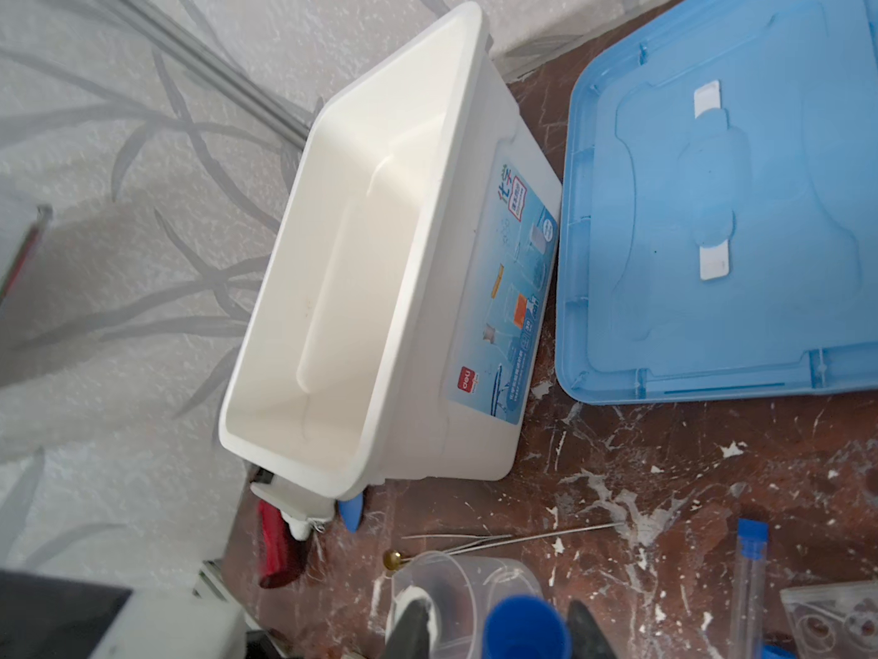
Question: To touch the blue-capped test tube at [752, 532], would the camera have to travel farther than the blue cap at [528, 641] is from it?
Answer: yes

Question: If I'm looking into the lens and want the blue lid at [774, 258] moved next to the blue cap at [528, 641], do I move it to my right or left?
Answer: right

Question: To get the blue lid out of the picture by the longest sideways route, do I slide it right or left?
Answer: left

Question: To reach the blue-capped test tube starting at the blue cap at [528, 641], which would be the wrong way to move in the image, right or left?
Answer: left

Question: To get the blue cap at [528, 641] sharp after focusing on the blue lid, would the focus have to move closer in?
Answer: yes

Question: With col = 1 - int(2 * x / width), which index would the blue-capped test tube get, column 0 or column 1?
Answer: column 0

